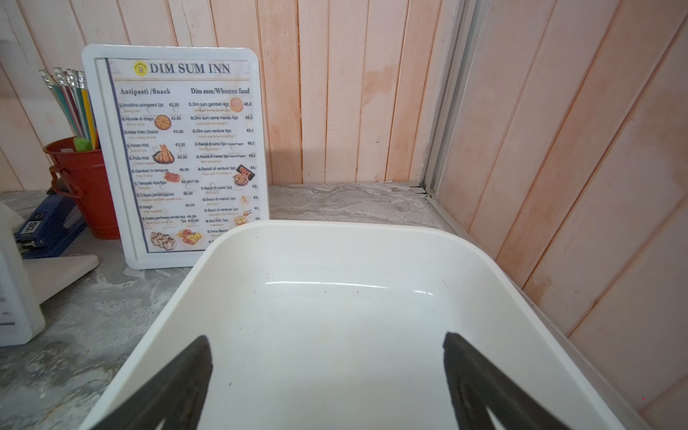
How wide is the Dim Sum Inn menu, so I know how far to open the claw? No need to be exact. Roughly 0.15 metres.
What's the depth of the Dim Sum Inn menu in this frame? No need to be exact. It's 0.25 metres away.
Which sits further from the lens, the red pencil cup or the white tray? That's the red pencil cup.
